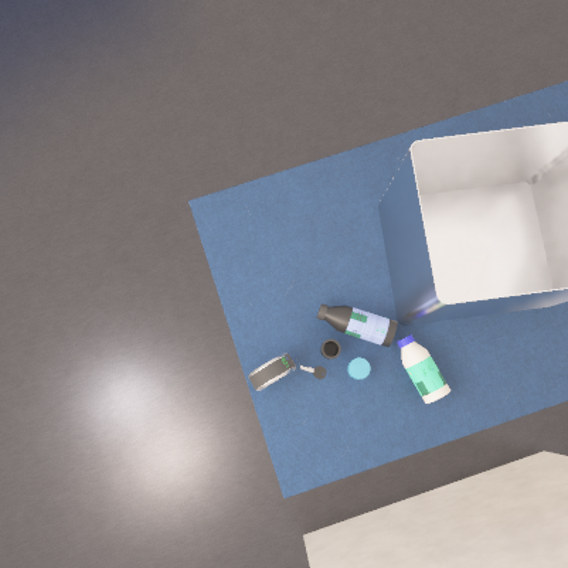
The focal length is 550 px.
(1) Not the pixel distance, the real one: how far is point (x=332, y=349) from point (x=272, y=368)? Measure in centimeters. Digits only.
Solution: 14.3
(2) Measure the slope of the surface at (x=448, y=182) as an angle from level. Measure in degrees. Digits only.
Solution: 90
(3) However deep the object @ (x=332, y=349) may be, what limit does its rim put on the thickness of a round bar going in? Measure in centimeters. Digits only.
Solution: 2.8
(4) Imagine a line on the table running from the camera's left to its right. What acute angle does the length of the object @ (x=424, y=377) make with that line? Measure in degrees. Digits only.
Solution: 61
